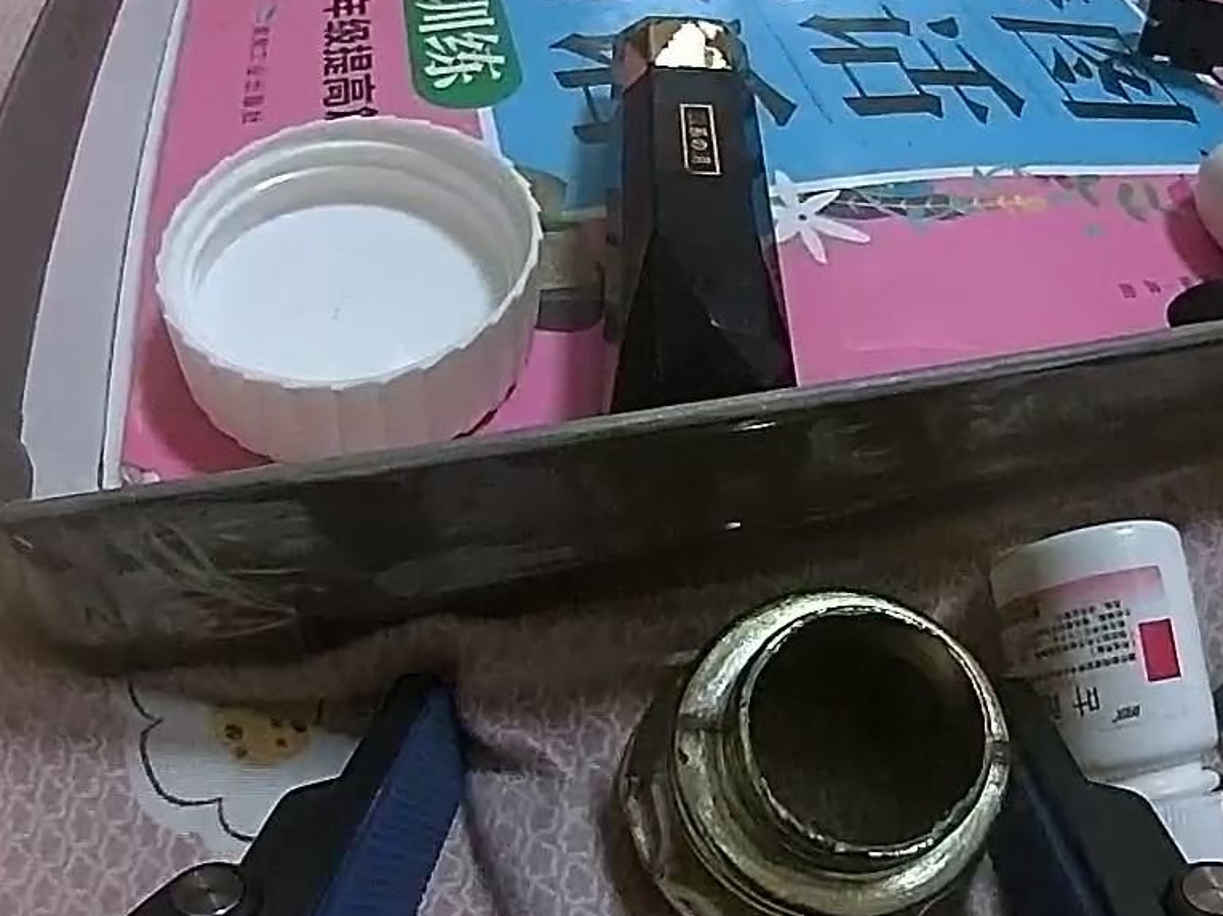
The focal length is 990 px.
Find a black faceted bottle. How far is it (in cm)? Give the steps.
Location: (701, 235)
Endpoints: (612, 218), (768, 197)
Span in the image = √((768 - 612)² + (218 - 197)²) = 157 px
True span ≈ 2.0 cm
Depth = focal length × true span / span in the image = 990 × 2.0 / 157 = 12.6 cm
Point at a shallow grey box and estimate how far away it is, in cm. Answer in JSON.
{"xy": [454, 486], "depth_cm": 8.9}
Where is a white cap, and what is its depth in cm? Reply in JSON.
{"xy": [350, 286], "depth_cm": 11.7}
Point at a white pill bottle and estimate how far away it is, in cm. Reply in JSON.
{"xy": [1108, 651], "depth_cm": 11.0}
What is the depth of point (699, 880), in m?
0.09
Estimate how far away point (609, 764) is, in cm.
10.7
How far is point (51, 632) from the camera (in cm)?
9.0
